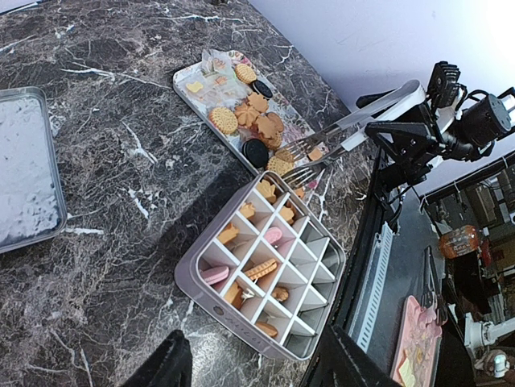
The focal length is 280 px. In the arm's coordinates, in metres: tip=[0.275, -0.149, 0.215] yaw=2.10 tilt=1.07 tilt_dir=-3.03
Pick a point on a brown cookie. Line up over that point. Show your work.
Brown cookie: pixel (256, 100)
Going straight down, the gripper lands at: (134, 332)
Error right in the picture ≈ 0.134 m
Error up in the picture ≈ 0.378 m
Picture right, in the arm's axes = (cos(yaw), sin(yaw)) = (cos(2.10), sin(2.10)) = (-0.505, 0.863)
Picture up, in the arm's axes = (-sin(yaw), cos(yaw)) = (-0.863, -0.505)
Move = error right · picture right + error up · picture up = 0.134 · (-0.505, 0.863) + 0.378 · (-0.863, -0.505) = (-0.394, -0.075) m
Target = tip + move = (0.275, -0.149) + (-0.394, -0.075) = (-0.119, -0.224) m
Length of the move = √((-0.394)² + (-0.075)²) = 0.401 m
Already lined up (within 0.02 m)? 0.401 ≥ 0.02, so no
